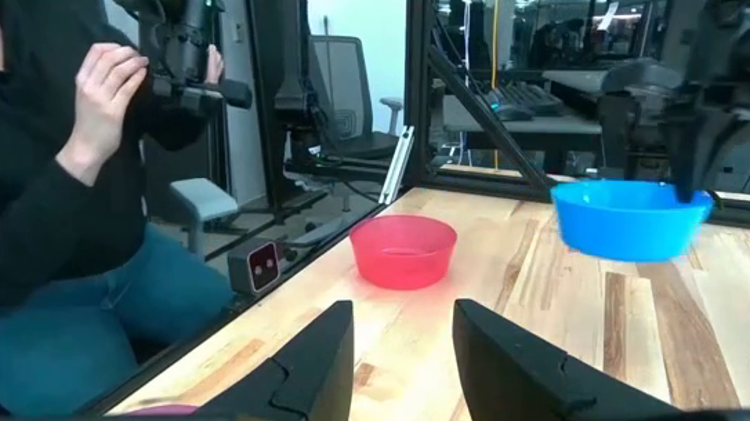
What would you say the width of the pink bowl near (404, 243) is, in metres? My estimate is 0.103 metres.
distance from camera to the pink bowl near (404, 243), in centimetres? Its depth is about 55.0 centimetres.
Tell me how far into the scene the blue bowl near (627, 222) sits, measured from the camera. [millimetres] 329 millimetres, roughly.
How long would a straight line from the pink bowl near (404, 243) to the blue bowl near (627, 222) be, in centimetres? Somewhere around 26.5 centimetres.
